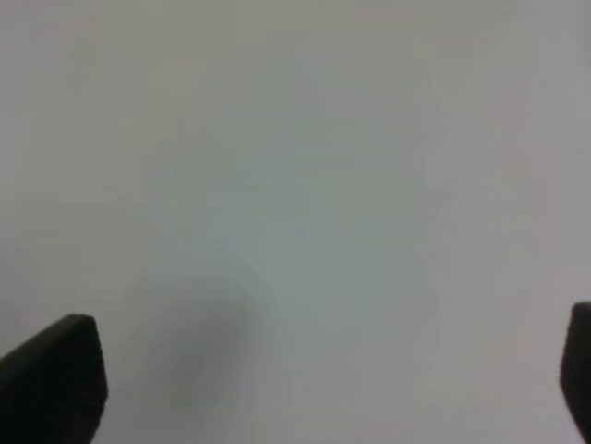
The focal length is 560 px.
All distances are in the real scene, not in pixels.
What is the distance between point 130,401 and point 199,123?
4.40 inches

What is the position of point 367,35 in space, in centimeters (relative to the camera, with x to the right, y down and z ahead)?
(3.1, -7.9, 24.4)

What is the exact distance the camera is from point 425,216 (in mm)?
217

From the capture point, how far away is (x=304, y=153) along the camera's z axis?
229 millimetres

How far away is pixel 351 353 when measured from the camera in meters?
0.202

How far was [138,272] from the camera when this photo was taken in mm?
217

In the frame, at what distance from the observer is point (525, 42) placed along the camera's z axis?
0.238m

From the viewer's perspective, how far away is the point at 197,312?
211 mm

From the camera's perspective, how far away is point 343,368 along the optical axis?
0.658ft

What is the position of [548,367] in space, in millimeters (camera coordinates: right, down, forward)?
(88, 51, 196)

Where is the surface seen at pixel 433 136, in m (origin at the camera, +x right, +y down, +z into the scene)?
(0.056, -0.033, 0.228)

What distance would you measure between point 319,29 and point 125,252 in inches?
4.94

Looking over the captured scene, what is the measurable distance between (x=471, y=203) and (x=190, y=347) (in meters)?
0.119

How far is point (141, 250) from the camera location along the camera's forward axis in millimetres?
220

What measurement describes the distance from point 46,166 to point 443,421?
18.2cm

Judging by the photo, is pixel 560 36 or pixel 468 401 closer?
pixel 468 401

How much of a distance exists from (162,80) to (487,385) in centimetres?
17.6

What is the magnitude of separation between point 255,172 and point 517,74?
11.5 cm

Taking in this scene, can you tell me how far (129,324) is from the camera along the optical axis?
21.1 cm

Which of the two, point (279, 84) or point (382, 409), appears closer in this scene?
point (382, 409)
